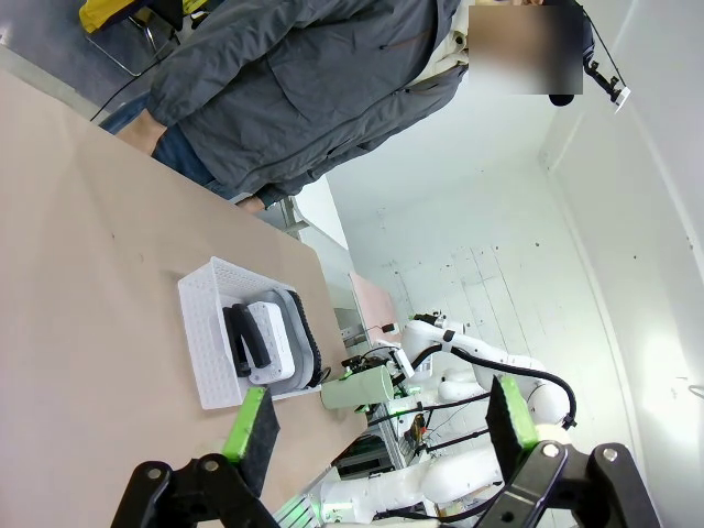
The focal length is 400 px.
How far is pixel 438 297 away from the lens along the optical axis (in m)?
3.95

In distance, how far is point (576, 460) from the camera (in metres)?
0.09

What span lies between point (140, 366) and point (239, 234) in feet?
1.42

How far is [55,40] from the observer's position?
125.3 cm

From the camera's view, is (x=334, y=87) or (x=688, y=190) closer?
(x=334, y=87)

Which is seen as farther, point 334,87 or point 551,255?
point 551,255

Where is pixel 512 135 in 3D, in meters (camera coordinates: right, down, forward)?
(1.487, -1.247, 3.368)

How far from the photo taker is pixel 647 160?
204.8cm

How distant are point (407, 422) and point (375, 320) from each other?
2.318ft

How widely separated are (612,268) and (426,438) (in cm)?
214.5

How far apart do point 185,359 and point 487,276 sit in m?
3.63

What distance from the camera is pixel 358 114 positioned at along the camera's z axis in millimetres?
718

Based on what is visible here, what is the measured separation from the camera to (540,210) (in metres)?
3.69

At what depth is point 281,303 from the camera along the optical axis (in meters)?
0.72

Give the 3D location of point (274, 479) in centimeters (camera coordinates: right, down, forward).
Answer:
(-12.8, 34.6, 59.0)

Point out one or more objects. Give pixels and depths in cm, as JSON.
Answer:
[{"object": "cup", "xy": [359, 387], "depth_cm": 90.5}, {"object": "basket", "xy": [201, 331], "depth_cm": 52.2}]

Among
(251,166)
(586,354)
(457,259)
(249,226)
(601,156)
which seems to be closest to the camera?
(251,166)

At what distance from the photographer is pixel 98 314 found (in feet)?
1.26
